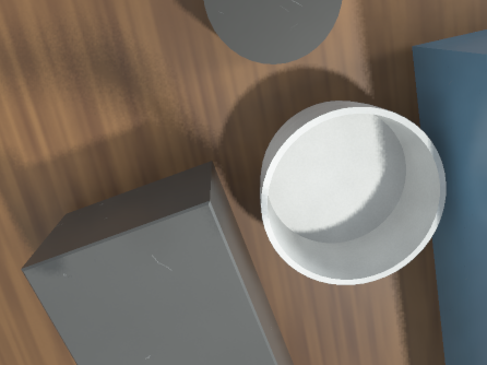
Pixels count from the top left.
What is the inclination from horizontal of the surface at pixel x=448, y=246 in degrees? 90 deg
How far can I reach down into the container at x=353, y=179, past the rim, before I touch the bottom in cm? 3.0 centimetres
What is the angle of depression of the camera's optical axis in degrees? 73 deg
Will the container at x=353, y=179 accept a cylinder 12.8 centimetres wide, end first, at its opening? no
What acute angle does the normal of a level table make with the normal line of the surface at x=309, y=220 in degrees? 0 deg
